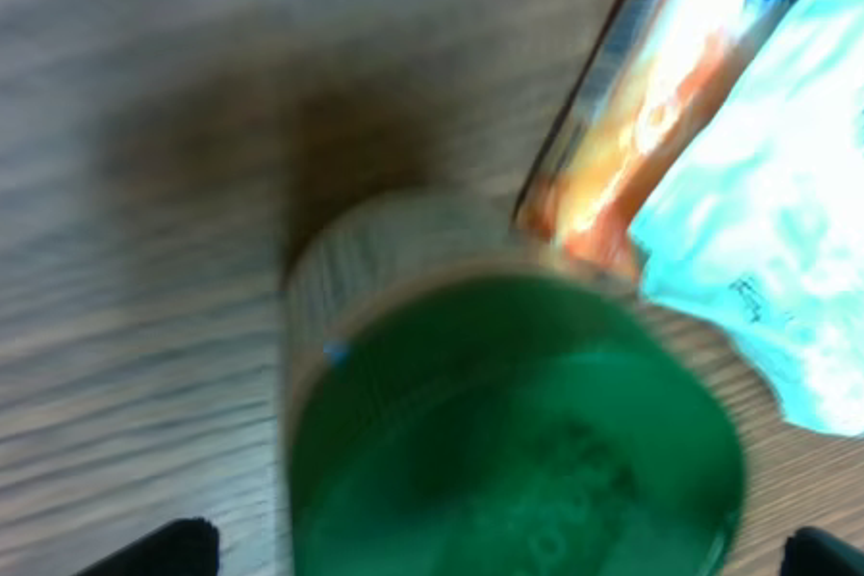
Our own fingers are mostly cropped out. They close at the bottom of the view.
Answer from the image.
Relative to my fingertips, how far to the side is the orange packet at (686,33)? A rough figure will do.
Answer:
34 mm to the right.
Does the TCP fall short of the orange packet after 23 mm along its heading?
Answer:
Yes.
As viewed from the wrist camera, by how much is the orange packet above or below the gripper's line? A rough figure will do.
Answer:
73 mm up.
